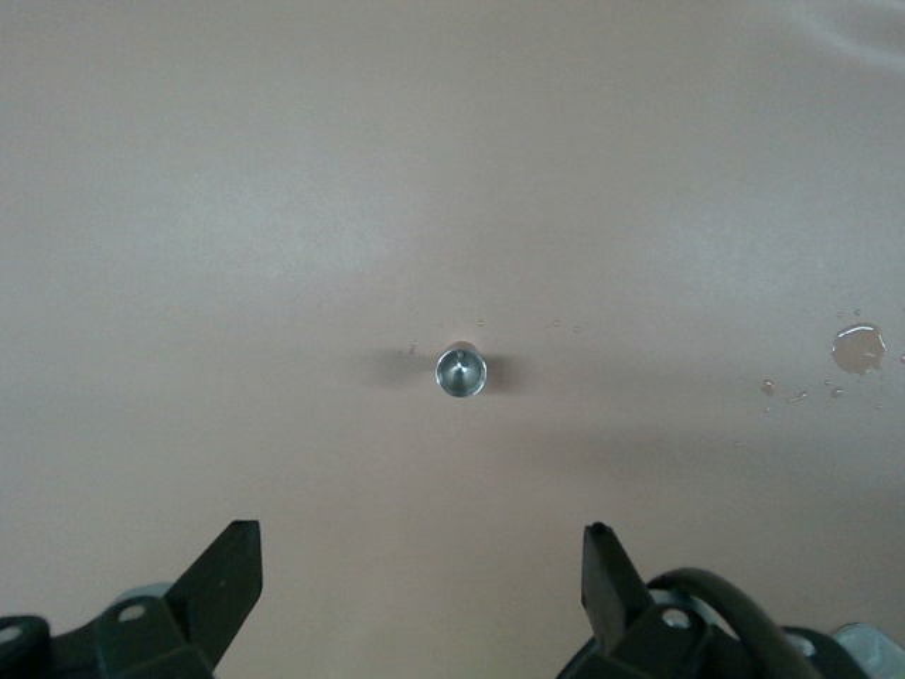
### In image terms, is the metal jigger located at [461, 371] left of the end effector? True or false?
False

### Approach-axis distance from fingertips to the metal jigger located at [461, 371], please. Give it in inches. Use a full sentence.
Along the tool axis, the metal jigger located at [461, 371] sits beyond the tool tip by 16.5 in.

